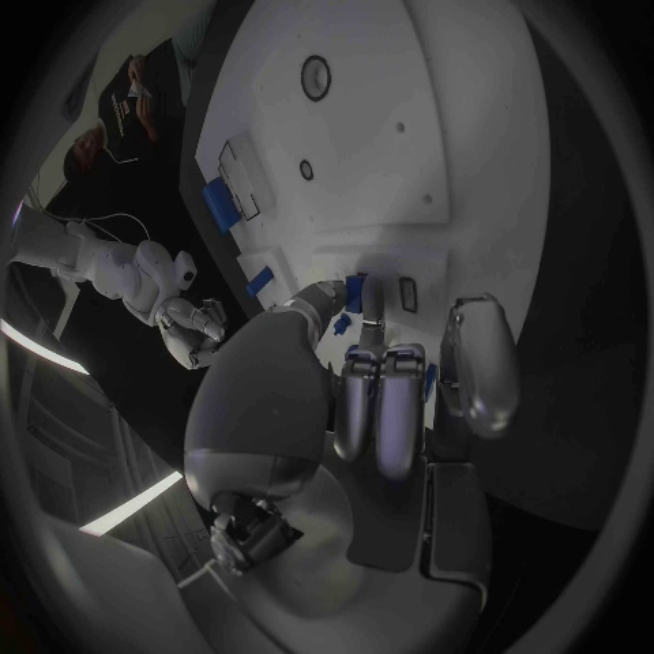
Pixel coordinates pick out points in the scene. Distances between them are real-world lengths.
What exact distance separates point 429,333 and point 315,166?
124mm

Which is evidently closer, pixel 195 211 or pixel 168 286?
pixel 168 286

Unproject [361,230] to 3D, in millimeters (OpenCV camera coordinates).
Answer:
(25, -56, 126)

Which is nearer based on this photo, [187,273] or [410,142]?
[410,142]

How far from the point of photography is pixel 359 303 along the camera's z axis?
0.141 m

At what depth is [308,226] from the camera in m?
0.148

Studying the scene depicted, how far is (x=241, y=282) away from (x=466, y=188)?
500 millimetres

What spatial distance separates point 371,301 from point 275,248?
0.474 feet

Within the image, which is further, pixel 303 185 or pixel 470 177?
pixel 303 185

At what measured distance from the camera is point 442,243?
9.0cm

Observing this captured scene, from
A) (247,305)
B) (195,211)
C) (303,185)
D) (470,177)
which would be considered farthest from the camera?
(247,305)

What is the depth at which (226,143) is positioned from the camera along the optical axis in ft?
0.402

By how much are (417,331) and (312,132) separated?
14.2 centimetres

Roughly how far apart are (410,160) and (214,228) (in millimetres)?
458

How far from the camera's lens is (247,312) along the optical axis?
65.1 centimetres

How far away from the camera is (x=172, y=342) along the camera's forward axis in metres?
0.237

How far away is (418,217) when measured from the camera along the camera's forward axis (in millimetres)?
84

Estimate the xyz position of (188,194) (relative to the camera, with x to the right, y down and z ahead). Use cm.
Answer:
(-39.1, -30.2, 37.9)

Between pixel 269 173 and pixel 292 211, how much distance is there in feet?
0.129

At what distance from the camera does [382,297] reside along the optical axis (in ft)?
0.418

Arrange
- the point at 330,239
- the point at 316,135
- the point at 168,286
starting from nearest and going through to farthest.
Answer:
the point at 316,135 < the point at 330,239 < the point at 168,286

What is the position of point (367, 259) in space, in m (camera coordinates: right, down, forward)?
(0.028, -0.039, 0.128)

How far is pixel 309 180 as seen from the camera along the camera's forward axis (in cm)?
11.6
